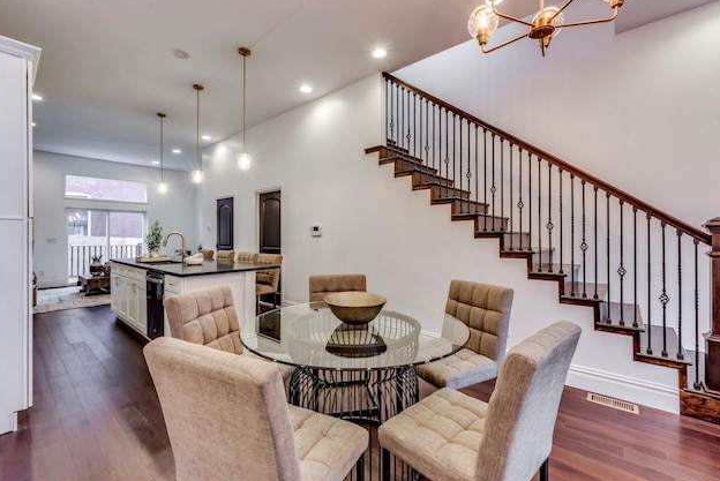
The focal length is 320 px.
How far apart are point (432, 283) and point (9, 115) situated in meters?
3.75

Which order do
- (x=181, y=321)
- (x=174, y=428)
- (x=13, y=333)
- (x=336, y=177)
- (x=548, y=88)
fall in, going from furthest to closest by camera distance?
(x=336, y=177)
(x=548, y=88)
(x=13, y=333)
(x=181, y=321)
(x=174, y=428)

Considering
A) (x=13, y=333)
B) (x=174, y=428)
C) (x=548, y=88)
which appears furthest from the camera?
(x=548, y=88)

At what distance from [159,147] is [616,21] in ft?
27.5

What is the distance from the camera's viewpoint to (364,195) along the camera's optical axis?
14.0ft

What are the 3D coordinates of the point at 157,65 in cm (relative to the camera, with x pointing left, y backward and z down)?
(247, -387, -214)

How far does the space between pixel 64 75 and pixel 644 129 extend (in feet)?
22.1

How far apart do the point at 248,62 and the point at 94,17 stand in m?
1.44

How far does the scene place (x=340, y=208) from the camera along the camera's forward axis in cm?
456

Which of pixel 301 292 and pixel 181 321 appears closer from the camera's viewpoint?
pixel 181 321

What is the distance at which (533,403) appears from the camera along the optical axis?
1074mm

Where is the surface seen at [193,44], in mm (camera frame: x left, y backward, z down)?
(1806, -3434, -2123)

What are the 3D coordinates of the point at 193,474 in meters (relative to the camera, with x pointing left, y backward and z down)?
(0.56, -1.05, 0.78)

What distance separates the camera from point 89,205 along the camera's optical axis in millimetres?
8105

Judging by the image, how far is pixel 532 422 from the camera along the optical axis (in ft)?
3.70

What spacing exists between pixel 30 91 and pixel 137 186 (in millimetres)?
7929

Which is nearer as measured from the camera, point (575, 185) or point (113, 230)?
point (575, 185)

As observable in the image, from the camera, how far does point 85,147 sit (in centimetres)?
729

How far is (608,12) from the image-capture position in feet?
11.2

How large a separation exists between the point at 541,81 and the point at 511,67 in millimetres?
441

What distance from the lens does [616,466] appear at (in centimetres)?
180

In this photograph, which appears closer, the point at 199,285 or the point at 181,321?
the point at 181,321

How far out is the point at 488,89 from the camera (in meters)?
4.15
